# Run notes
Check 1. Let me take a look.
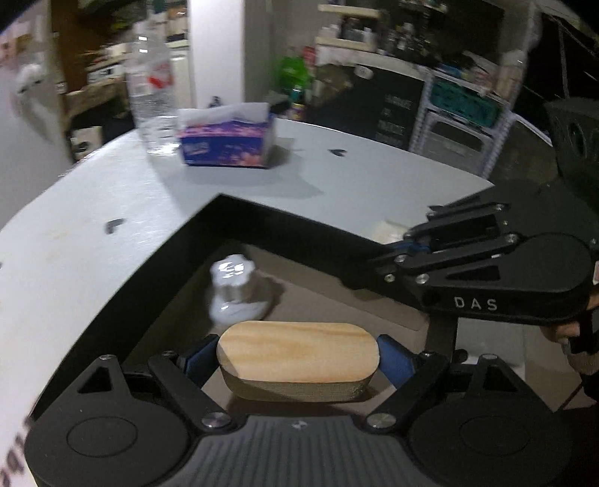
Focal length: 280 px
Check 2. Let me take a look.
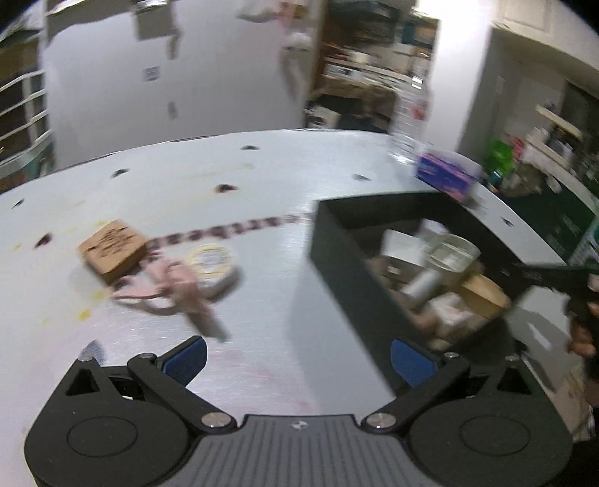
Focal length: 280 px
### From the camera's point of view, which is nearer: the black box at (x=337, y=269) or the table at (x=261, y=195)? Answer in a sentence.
I'd say the black box.

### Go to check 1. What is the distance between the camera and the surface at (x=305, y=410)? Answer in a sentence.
It's roughly 15.6 centimetres from the lens.

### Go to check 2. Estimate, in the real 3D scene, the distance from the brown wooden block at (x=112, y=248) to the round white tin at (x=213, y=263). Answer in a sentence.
That's roughly 11.7 centimetres.

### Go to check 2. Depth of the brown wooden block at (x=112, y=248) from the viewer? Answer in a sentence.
It's 24.8 centimetres away.

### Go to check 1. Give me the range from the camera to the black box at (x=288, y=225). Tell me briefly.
About 18.0 centimetres.

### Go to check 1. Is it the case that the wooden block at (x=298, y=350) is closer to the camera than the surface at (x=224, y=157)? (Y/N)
Y

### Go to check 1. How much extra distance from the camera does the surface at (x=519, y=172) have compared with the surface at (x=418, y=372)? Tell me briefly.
Close to 106.8 centimetres.

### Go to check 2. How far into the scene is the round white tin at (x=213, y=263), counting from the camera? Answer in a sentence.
Its depth is about 25.7 centimetres.

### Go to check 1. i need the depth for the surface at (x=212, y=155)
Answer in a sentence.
It's 32.8 centimetres away.

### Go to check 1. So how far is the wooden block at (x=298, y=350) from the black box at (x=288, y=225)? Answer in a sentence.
My estimate is 8.6 centimetres.

